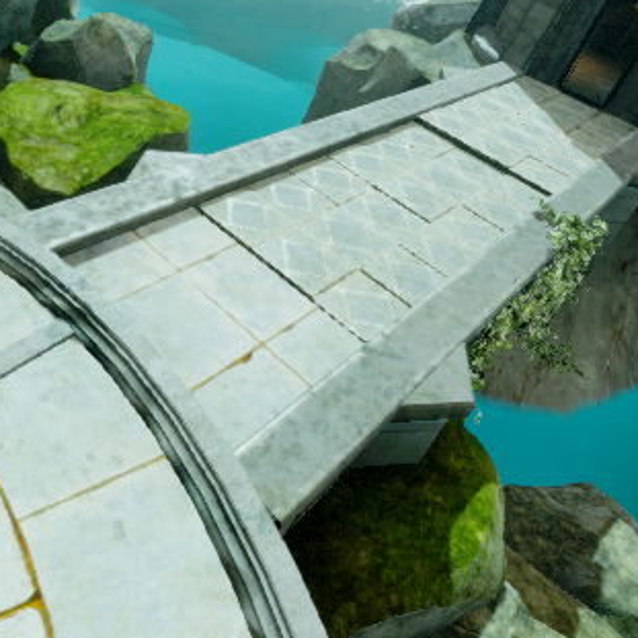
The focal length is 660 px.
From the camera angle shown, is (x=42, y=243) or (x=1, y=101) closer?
(x=42, y=243)

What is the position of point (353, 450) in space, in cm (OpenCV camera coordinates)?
(26, 109, 622)

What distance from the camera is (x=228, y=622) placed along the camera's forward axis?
494 cm

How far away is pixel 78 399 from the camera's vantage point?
5658 mm

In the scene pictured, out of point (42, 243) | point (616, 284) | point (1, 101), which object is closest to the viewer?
point (42, 243)

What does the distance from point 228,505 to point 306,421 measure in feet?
3.79

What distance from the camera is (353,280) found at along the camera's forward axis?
27.3 ft

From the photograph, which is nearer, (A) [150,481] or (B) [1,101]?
(A) [150,481]

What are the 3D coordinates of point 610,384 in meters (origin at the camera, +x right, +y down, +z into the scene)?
(6.56, 1.29, 16.99)

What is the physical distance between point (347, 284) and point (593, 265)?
9190mm

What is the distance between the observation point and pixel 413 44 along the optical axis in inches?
794

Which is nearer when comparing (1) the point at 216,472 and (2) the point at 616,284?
(1) the point at 216,472

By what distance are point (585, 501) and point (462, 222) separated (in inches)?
203

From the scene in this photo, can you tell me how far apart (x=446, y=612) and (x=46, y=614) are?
165 inches

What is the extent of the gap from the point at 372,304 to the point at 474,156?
5.59 metres

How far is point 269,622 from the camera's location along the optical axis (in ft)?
16.3

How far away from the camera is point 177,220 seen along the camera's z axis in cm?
802

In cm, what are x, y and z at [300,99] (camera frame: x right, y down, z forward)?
(-82, -992, 2853)

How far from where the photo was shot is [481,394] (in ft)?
50.5

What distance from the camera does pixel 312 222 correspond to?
8.95 metres

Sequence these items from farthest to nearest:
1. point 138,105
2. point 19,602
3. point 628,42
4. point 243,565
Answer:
point 628,42
point 138,105
point 243,565
point 19,602

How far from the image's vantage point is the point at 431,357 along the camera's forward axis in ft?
24.5

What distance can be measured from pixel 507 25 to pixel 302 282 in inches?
542
